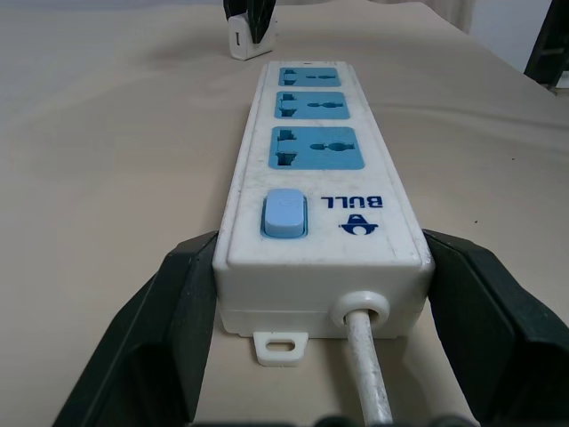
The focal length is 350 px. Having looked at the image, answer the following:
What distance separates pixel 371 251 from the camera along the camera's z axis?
0.09m

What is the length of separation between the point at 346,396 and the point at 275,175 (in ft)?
0.22

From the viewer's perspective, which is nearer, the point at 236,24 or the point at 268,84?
the point at 268,84

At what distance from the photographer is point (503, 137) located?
0.672ft

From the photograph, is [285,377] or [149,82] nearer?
[285,377]

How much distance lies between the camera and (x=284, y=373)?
10.0 centimetres

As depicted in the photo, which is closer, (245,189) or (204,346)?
(204,346)

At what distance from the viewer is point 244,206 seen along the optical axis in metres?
0.10

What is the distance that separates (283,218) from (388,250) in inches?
1.09

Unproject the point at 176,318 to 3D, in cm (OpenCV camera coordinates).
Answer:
(-2.0, 1.9, 6.3)

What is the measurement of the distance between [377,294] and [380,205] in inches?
1.04

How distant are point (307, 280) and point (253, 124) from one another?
8.3 centimetres

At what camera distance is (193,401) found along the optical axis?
7.1cm

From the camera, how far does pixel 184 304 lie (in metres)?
0.07

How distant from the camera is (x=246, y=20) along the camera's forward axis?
305 mm

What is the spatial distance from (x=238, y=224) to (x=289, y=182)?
2.5cm

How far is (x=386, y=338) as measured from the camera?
0.10 m

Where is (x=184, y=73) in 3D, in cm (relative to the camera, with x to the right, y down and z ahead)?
(-8.6, -12.2, 30.0)

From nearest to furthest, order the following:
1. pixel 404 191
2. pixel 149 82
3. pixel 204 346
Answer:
1. pixel 204 346
2. pixel 404 191
3. pixel 149 82

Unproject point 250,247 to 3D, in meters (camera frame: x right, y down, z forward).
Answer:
(-0.009, 0.008, 0.088)

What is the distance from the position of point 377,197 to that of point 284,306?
4.2 cm

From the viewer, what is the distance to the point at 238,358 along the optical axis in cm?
10.3

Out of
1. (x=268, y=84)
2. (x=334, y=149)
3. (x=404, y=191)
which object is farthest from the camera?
(x=268, y=84)
